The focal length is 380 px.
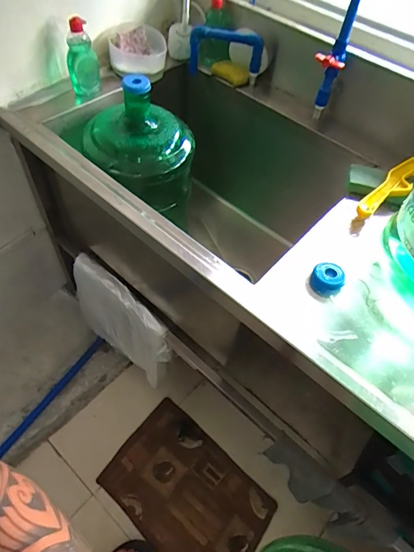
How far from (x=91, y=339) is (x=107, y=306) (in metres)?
0.299

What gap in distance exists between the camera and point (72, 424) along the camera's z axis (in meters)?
1.228

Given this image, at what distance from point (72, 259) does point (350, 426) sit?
3.318ft

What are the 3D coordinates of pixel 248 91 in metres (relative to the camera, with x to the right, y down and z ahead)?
(0.107, -0.478, 0.974)

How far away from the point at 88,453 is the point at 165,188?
2.905 ft

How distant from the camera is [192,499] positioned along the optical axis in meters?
1.138

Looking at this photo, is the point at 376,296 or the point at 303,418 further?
the point at 303,418

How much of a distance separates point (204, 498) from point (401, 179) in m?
1.033

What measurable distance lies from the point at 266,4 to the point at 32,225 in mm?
835

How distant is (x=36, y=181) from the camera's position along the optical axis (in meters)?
0.869

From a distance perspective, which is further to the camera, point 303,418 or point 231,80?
point 303,418

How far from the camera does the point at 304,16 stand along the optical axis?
97.2 cm

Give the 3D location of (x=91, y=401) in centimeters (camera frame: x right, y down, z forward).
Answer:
(-38.7, 42.2, 126.1)

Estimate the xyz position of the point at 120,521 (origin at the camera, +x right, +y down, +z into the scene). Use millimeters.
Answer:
(-253, 716, 1098)

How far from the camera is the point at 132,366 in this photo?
4.384ft

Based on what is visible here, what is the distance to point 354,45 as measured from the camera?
78.8cm

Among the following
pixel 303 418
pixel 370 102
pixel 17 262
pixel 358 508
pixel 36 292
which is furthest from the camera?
pixel 303 418

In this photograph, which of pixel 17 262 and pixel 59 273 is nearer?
pixel 17 262

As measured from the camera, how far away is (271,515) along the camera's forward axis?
3.676 feet

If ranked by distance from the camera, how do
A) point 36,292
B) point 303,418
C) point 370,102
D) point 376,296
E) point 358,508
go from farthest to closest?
point 303,418 > point 36,292 > point 370,102 > point 358,508 > point 376,296

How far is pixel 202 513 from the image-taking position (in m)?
1.123

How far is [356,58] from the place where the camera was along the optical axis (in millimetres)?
843

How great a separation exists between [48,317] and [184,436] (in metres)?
0.601
